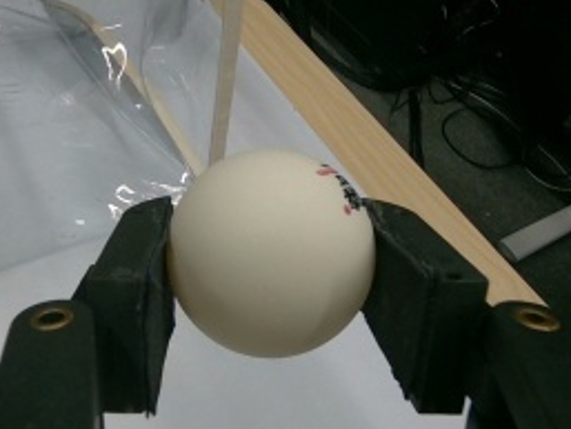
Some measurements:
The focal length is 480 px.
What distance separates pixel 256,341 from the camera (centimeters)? 8.4 centimeters
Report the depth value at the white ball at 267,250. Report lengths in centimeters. 8.0 centimeters
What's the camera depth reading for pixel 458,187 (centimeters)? 146.4 centimeters
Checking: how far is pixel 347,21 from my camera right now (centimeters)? 160.6 centimeters
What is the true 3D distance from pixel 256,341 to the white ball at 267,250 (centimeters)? 1.7 centimeters
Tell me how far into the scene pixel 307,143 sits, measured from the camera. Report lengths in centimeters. 41.1 centimeters
